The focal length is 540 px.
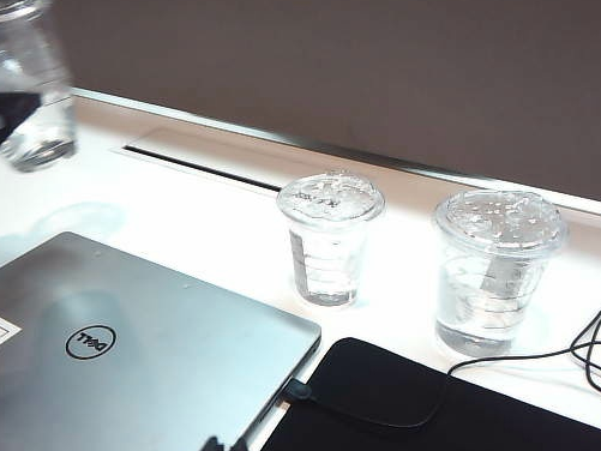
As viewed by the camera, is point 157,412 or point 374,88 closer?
point 157,412

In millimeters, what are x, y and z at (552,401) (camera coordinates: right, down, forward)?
(195, 136, 427)

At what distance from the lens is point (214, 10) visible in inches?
31.24

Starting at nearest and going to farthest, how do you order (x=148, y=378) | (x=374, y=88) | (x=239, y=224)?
(x=148, y=378) → (x=239, y=224) → (x=374, y=88)

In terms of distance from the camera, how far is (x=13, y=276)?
525 mm

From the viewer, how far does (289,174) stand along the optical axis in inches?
30.30

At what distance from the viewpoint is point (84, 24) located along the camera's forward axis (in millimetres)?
943

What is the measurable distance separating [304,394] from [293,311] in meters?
0.112

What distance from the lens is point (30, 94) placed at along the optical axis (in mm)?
457

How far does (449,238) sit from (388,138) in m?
0.368

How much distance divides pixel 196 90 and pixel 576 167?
1.857 ft

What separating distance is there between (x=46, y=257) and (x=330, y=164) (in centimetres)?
40.8

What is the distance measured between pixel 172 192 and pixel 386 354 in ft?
1.275

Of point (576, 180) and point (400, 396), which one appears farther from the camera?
point (576, 180)

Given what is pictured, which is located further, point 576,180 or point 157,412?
point 576,180

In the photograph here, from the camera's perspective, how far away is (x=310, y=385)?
429mm

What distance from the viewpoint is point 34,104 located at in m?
0.463

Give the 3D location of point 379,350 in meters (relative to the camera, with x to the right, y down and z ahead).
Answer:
(0.067, 0.107, 0.464)

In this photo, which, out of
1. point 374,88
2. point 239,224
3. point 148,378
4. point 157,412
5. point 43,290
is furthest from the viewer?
point 374,88

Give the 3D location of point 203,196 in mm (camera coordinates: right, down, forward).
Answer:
(-128, -39, 715)

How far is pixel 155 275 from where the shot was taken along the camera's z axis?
528 mm

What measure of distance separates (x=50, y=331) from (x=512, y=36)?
557mm

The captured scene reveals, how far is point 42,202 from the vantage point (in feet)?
2.286
